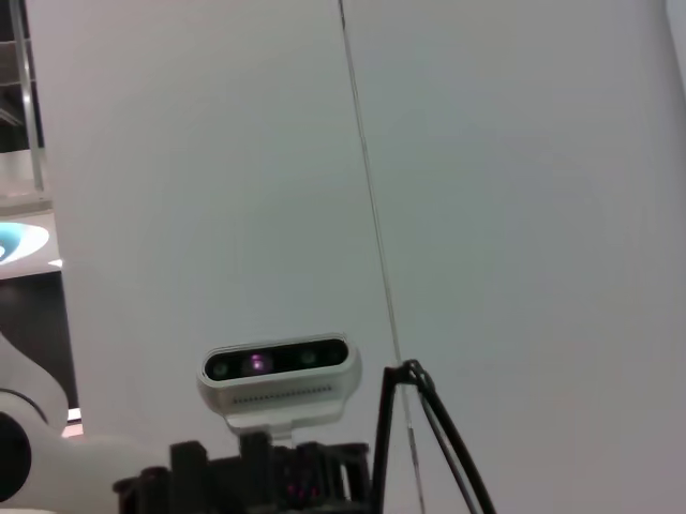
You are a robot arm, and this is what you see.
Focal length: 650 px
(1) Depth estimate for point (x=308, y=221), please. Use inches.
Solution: 30.6 inches
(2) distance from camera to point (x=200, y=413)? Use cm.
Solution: 75.3 centimeters
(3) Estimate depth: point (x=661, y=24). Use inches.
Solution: 31.8 inches
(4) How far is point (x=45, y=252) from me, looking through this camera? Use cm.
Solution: 324.6 centimeters
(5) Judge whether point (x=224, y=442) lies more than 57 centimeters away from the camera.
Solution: yep
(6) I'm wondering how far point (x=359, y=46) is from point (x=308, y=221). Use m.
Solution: 0.226 meters
